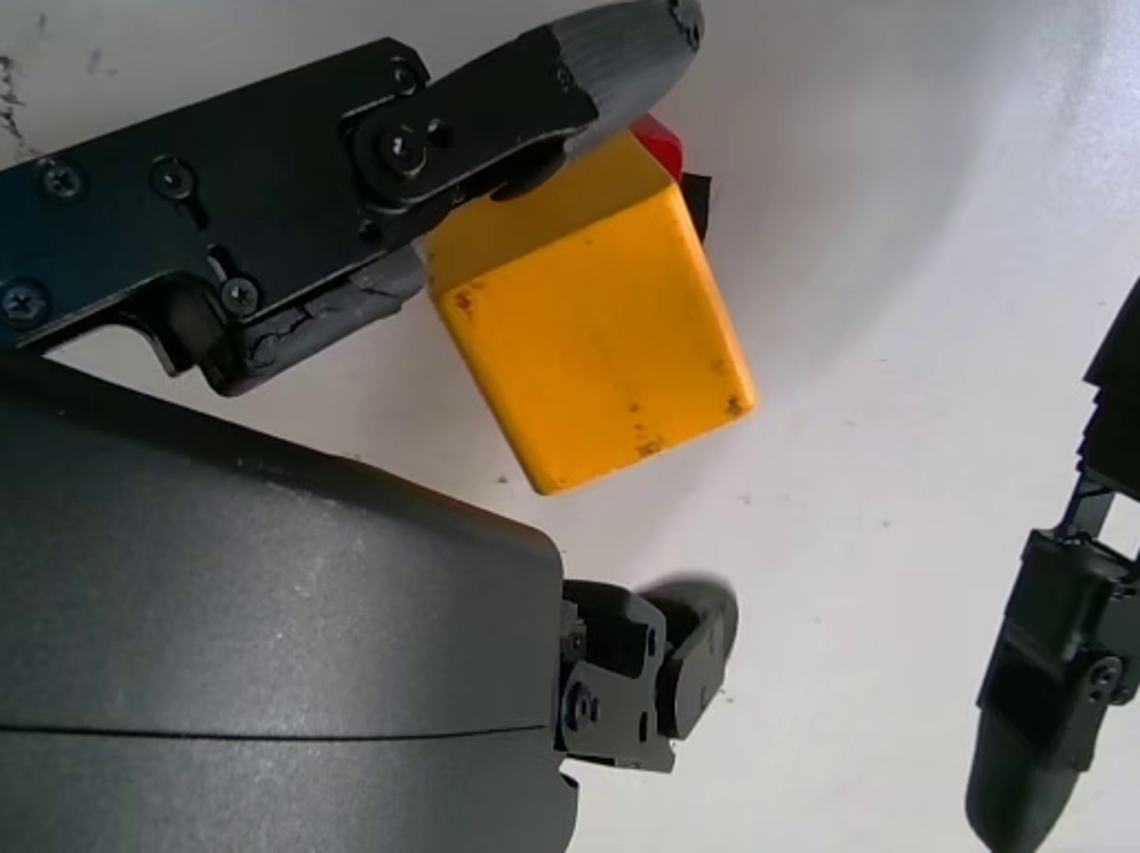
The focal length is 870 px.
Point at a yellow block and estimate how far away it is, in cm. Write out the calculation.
Pixel: (576, 296)
Opposite edges: (473, 371), (706, 264)
Apparent size = √((706 - 473)² + (371 - 264)²) = 256 px
Actual size ≈ 4.5 cm
Depth = focal length · actual size / apparent size = 870 · 4.5 / 256 = 15.3 cm
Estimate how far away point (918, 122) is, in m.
0.237
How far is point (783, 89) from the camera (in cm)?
23.2
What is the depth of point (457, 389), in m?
0.267
